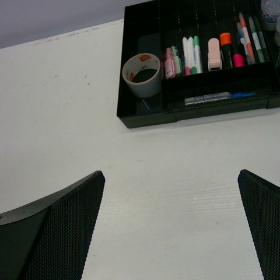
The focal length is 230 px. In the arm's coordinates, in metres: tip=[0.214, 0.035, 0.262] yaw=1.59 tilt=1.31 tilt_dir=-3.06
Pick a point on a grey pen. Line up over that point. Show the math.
Grey pen: at (209, 98)
Going straight down, the gripper lands at: (208, 216)
Gap right in the picture ≈ 0.018 m
Gap up in the picture ≈ 0.211 m
Picture right, in the arm's axes = (cos(yaw), sin(yaw)) = (cos(1.59), sin(1.59)) = (-0.019, 1.000)
Picture up, in the arm's axes = (-sin(yaw), cos(yaw)) = (-1.000, -0.019)
Move = gap right × picture right + gap up × picture up = 0.018 × (-0.019, 1.000) + 0.211 × (-1.000, -0.019) = (-0.211, 0.014) m
Target = tip + move = (0.214, 0.035) + (-0.211, 0.014) = (0.003, 0.049) m
Length of the move = √((-0.211)² + 0.014²) = 0.211 m
Lined up already (within 0.02 m)? 0.211 ≥ 0.02, so no
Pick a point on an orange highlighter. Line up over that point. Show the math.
Orange highlighter: at (226, 47)
Going straight down, the gripper lands at: (208, 216)
Gap right in the picture ≈ 0.060 m
Gap up in the picture ≈ 0.333 m
Picture right, in the arm's axes = (cos(yaw), sin(yaw)) = (cos(1.59), sin(1.59)) = (-0.019, 1.000)
Picture up, in the arm's axes = (-sin(yaw), cos(yaw)) = (-1.000, -0.019)
Move = gap right × picture right + gap up × picture up = 0.060 × (-0.019, 1.000) + 0.333 × (-1.000, -0.019) = (-0.334, 0.054) m
Target = tip + move = (0.214, 0.035) + (-0.334, 0.054) = (-0.120, 0.089) m
Length of the move = √((-0.334)² + 0.054²) = 0.338 m
Lined up already (within 0.02 m)? 0.338 ≥ 0.02, so no
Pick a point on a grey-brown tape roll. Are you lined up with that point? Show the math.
Grey-brown tape roll: at (142, 75)
Going straight down, the gripper lands at: (208, 216)
Gap right in the picture ≈ -0.129 m
Gap up in the picture ≈ 0.310 m
Picture right, in the arm's axes = (cos(yaw), sin(yaw)) = (cos(1.59), sin(1.59)) = (-0.019, 1.000)
Picture up, in the arm's axes = (-sin(yaw), cos(yaw)) = (-1.000, -0.019)
Move = gap right × picture right + gap up × picture up = -0.129 × (-0.019, 1.000) + 0.310 × (-1.000, -0.019) = (-0.308, -0.135) m
Target = tip + move = (0.214, 0.035) + (-0.308, -0.135) = (-0.094, -0.100) m
Length of the move = √((-0.308)² + (-0.135)²) = 0.336 m
Lined up (within 0.02 m)? 0.336 ≥ 0.02, so no
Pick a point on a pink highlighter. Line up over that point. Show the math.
Pink highlighter: at (238, 58)
Going straight down, the gripper lands at: (208, 216)
Gap right in the picture ≈ 0.080 m
Gap up in the picture ≈ 0.294 m
Picture right, in the arm's axes = (cos(yaw), sin(yaw)) = (cos(1.59), sin(1.59)) = (-0.019, 1.000)
Picture up, in the arm's axes = (-sin(yaw), cos(yaw)) = (-1.000, -0.019)
Move = gap right × picture right + gap up × picture up = 0.080 × (-0.019, 1.000) + 0.294 × (-1.000, -0.019) = (-0.296, 0.074) m
Target = tip + move = (0.214, 0.035) + (-0.296, 0.074) = (-0.082, 0.109) m
Length of the move = √((-0.296)² + 0.074²) = 0.305 m
Lined up already (within 0.02 m)? 0.305 ≥ 0.02, so no
